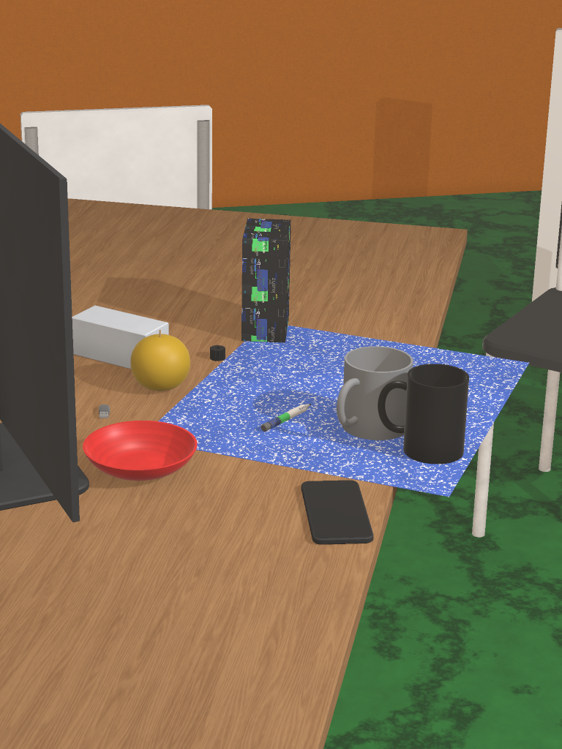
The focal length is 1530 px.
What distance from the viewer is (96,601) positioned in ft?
5.348

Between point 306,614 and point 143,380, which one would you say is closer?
point 306,614

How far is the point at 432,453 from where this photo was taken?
76.35 inches

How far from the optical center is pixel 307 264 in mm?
2647

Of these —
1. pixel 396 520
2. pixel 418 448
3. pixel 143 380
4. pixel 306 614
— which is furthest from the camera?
pixel 396 520

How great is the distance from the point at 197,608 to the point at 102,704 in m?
0.191

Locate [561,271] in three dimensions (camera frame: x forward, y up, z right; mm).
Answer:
(3469, 233, 635)

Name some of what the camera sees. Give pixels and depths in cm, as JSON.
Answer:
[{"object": "mug", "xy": [431, 412], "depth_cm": 191.8}]

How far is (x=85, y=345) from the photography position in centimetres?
223.6

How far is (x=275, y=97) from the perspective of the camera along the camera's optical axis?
5476 millimetres

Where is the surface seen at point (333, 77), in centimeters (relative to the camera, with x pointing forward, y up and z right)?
(549.9, 106.4, 18.8)

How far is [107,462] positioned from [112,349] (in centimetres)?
32.9

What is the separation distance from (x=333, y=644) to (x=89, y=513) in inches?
15.24

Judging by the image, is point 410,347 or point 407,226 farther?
point 407,226

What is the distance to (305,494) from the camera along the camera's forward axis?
6.059 feet

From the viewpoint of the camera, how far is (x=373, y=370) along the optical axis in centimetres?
206.2

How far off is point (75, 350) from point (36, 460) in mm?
539

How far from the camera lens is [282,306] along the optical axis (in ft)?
7.510
